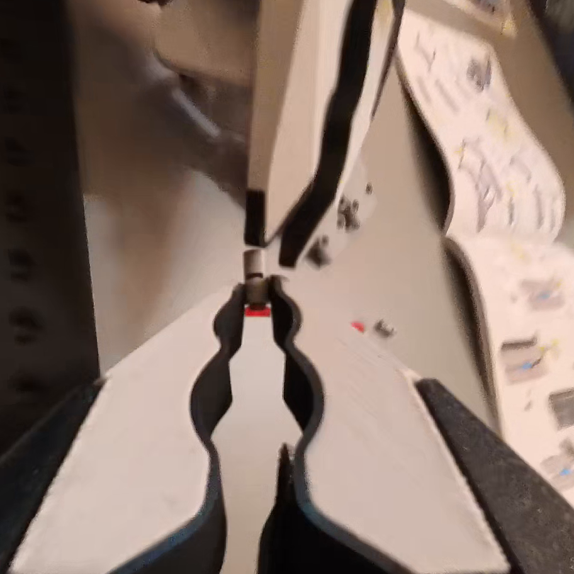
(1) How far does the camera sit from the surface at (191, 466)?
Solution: Approx. 2.9 inches.
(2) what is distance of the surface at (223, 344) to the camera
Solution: Approx. 4.2 inches.
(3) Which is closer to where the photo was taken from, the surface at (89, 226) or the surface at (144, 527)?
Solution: The surface at (144, 527).
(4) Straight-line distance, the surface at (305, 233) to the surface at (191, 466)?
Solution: Approx. 4.1 inches.
